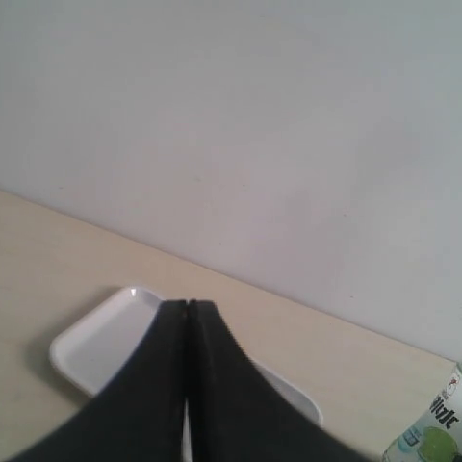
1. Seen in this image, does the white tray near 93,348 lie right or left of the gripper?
left
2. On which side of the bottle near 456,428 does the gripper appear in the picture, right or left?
left
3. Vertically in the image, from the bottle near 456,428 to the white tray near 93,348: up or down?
up
